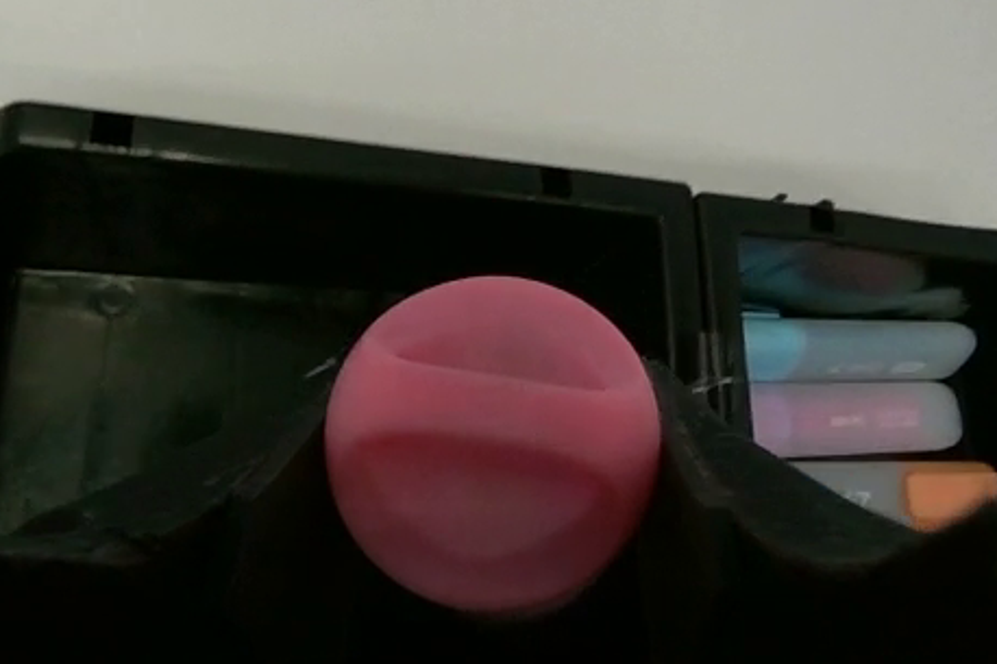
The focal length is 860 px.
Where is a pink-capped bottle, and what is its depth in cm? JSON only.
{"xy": [493, 443], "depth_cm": 10.6}
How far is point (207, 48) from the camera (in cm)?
25.1
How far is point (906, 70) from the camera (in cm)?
35.5
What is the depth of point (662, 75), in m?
0.31
